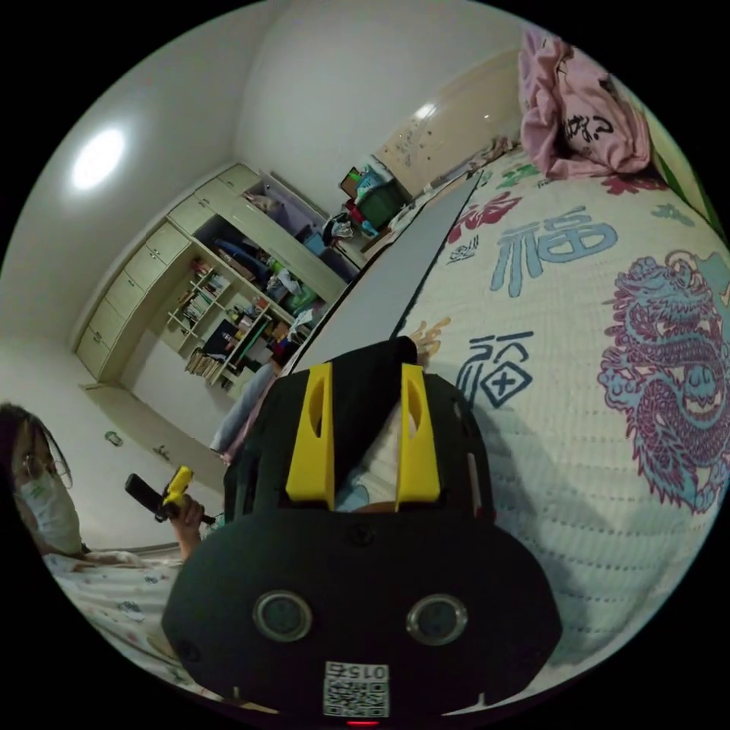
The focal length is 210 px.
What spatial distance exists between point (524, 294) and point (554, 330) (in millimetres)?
69

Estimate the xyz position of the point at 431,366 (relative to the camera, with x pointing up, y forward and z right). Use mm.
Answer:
(6, 243, 76)

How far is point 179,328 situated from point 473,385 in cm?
433.2

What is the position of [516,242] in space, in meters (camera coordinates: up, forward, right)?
(0.196, 0.243, 0.228)

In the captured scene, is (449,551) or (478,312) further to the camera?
(478,312)

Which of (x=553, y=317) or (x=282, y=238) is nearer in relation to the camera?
(x=553, y=317)

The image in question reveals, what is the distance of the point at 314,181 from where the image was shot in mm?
2417

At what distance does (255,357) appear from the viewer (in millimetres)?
3234

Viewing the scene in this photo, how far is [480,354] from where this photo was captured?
19.6 centimetres

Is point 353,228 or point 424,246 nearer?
point 424,246

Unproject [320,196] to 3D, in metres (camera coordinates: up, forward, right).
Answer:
(2.720, 2.652, -0.721)

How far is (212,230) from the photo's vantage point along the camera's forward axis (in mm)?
2539

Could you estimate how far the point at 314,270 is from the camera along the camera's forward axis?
321.3cm

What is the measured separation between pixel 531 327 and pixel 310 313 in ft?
8.918

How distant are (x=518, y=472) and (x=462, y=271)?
32.0 centimetres

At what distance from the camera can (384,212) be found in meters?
1.970

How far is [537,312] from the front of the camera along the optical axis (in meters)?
0.163

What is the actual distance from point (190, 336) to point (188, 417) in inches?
57.76

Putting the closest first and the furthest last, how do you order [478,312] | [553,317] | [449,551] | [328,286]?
[449,551], [553,317], [478,312], [328,286]

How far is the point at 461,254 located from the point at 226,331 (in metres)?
3.581

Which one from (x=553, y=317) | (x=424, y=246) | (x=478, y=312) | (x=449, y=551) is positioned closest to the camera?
(x=449, y=551)

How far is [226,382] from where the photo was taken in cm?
293.6

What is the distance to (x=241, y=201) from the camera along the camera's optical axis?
2534 mm
